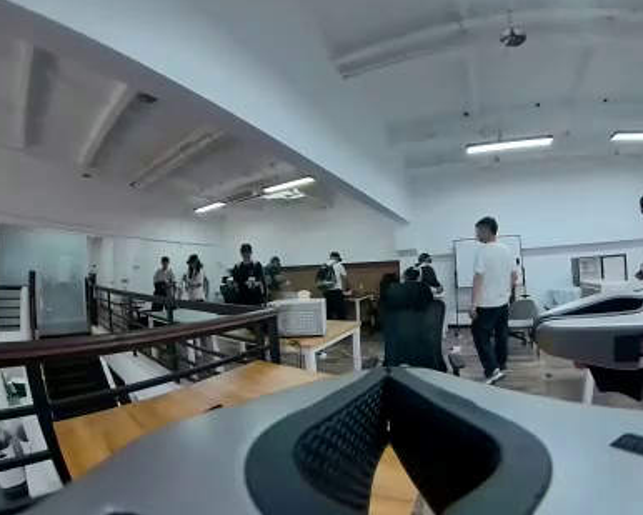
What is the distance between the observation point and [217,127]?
1453 millimetres

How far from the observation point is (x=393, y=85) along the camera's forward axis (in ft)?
8.62

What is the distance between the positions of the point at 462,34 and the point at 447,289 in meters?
3.90

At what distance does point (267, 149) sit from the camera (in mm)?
1773

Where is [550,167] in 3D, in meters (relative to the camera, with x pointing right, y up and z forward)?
(4.020, 1.635, 3.155)

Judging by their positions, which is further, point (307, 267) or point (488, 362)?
point (307, 267)

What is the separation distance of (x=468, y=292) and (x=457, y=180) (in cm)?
212.0

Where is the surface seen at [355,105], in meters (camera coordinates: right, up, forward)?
(0.345, 1.822, 2.717)

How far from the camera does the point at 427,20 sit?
5.490 feet

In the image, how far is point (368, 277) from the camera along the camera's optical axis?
5151mm

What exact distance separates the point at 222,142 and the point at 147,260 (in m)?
3.33

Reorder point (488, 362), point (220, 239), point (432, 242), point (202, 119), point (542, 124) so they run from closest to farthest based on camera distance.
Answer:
point (202, 119) → point (488, 362) → point (542, 124) → point (432, 242) → point (220, 239)

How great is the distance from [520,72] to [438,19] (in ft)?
4.21

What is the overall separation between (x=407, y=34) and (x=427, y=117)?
1611 mm

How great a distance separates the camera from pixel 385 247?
4939 millimetres

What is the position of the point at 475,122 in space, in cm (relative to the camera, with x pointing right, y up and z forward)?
(220.1, 203.4, 296.0)

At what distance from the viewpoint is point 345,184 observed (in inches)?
99.88

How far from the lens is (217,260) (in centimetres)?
680.4

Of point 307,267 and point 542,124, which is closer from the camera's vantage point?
point 542,124

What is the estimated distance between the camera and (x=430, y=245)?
170.68 inches

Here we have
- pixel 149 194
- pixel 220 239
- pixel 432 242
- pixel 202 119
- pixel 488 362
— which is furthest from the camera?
pixel 220 239

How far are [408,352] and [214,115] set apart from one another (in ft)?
6.56

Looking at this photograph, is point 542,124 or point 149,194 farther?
point 149,194
